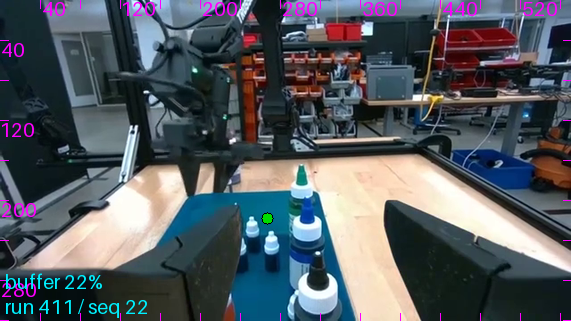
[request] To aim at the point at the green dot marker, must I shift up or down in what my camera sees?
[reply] The gripper should go down.
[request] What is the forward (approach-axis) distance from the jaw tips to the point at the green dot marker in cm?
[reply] Close to 27.6 centimeters.
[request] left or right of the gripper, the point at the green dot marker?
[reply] Pretty sure it's left.
